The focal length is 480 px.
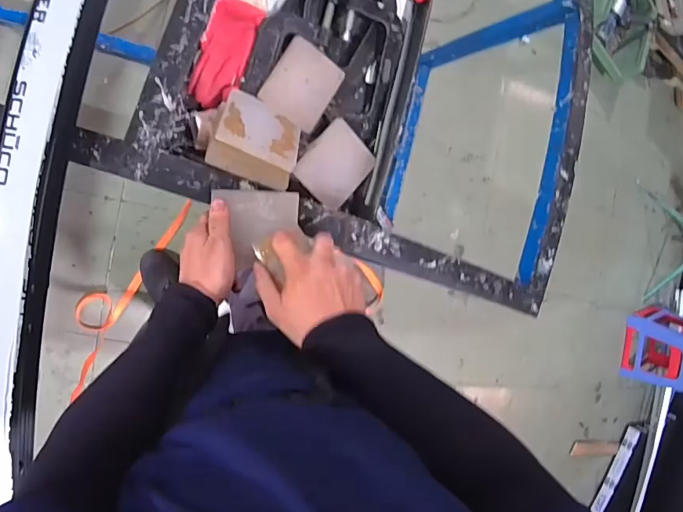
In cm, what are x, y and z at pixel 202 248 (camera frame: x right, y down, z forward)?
(-14.7, -0.7, 49.6)

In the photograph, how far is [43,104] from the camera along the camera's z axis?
409 millimetres

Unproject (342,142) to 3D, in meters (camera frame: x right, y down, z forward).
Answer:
(0.005, -0.161, 0.677)

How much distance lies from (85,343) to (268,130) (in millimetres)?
985

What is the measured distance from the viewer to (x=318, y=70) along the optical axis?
623 millimetres

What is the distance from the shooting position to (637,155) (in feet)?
6.916

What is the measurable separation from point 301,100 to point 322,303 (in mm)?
287

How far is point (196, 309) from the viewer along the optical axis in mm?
465

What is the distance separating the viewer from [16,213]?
1.354ft

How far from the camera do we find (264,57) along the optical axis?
1.985 ft

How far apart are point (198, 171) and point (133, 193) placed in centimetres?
79.0

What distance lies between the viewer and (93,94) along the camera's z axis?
1131mm

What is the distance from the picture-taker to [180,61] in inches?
19.92

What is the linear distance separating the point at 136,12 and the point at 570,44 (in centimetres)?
105.4

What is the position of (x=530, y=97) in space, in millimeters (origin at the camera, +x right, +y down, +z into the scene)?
(763, -594, 1711)

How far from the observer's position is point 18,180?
410 millimetres

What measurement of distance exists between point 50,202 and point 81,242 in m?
0.803
